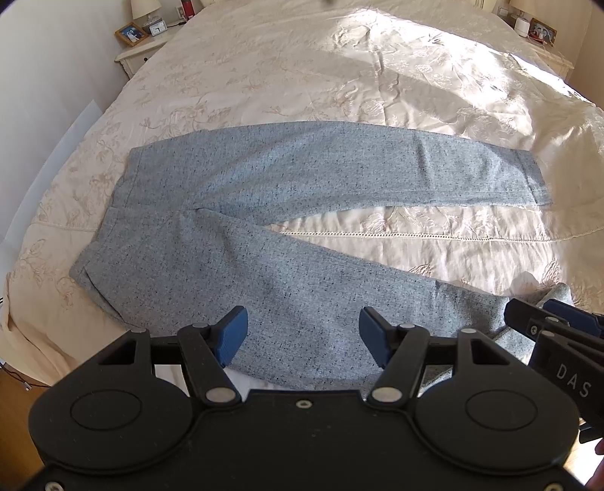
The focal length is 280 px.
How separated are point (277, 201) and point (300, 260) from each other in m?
0.111

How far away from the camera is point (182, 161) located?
479 mm

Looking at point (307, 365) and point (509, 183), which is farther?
point (509, 183)

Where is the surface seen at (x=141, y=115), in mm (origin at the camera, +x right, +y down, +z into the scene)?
(-446, -358, 607)

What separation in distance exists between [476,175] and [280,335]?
43.2 cm

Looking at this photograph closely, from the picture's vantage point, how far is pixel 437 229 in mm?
399

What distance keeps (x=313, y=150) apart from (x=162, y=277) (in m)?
0.330

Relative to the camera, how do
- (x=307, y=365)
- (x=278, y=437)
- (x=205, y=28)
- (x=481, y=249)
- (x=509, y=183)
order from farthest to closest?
1. (x=205, y=28)
2. (x=509, y=183)
3. (x=481, y=249)
4. (x=307, y=365)
5. (x=278, y=437)

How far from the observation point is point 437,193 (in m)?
0.424

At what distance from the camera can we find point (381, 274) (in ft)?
1.186

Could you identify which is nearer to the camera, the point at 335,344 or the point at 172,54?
the point at 335,344

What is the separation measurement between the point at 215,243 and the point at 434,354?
358 mm

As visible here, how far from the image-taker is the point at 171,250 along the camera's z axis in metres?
0.400

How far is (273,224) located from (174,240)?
0.159m

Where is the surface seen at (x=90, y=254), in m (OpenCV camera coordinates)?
(-0.397, 0.013, 0.407)

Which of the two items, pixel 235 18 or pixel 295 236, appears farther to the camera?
pixel 235 18

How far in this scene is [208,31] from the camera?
92.3 centimetres

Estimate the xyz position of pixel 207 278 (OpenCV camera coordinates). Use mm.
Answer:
(-142, 44, 384)

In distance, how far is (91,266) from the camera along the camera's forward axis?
39.0cm

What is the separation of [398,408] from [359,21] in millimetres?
1226

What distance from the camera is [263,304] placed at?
363mm

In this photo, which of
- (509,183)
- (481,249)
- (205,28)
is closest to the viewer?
(481,249)

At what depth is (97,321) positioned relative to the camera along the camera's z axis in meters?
0.366
